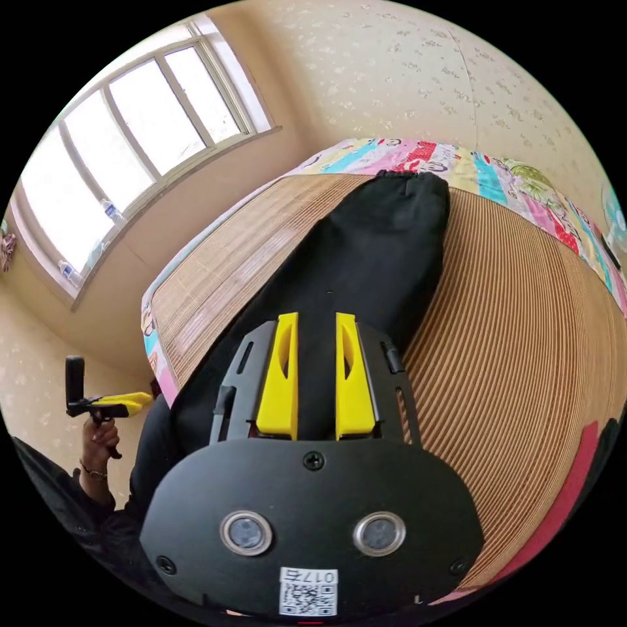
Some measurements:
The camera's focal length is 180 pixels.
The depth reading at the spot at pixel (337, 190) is 48.8 centimeters.
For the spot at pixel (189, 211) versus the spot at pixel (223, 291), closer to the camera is the spot at pixel (223, 291).
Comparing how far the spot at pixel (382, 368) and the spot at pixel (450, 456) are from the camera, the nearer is the spot at pixel (382, 368).
